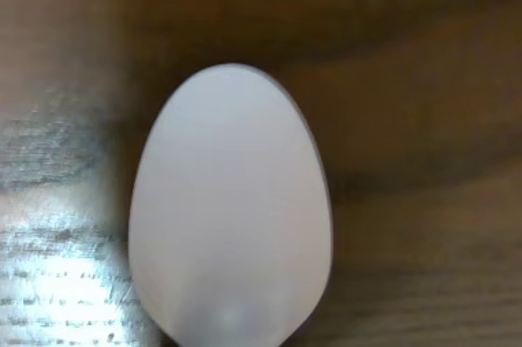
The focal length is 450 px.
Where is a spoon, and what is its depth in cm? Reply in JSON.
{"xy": [231, 205], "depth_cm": 7.3}
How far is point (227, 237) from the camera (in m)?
0.08
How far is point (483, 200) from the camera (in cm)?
7.7
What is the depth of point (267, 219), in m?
0.07
